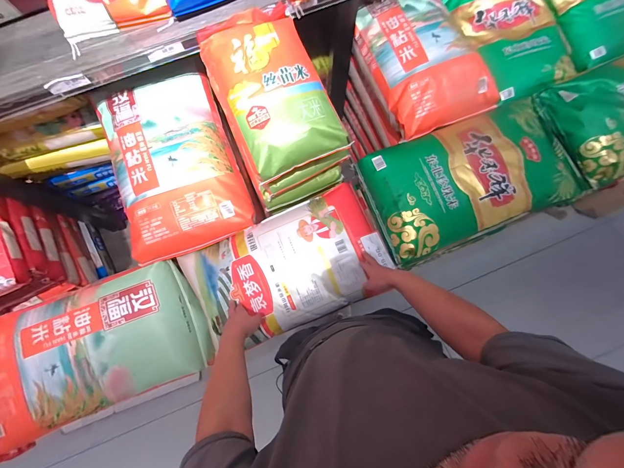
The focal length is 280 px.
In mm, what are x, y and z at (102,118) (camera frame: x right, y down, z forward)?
(-662, -364, 882)

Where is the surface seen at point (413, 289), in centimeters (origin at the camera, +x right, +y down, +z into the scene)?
(21.8, 11.8, 59.8)

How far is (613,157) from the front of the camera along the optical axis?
835 mm

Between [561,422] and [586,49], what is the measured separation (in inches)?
56.60

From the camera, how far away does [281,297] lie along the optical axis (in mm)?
819

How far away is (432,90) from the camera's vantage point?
87.5cm

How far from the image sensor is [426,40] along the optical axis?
2.887ft

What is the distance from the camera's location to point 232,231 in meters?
0.867

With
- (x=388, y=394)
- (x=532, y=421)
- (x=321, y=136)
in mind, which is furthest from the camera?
(x=321, y=136)

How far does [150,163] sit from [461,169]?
0.939m

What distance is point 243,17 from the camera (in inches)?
29.69

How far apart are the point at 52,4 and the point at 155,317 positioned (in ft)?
2.807

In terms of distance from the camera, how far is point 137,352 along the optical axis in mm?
799

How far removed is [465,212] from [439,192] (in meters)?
0.099

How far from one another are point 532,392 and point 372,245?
0.632m

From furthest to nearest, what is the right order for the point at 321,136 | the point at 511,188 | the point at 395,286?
the point at 511,188
the point at 321,136
the point at 395,286

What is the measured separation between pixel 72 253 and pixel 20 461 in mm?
1070

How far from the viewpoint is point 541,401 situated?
0.768 feet

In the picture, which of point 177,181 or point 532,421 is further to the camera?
point 177,181

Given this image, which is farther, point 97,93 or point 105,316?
point 97,93

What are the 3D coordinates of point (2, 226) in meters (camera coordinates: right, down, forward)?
(-1.104, -0.027, 0.997)

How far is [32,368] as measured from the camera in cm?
76.2

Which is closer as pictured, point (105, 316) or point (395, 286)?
point (395, 286)
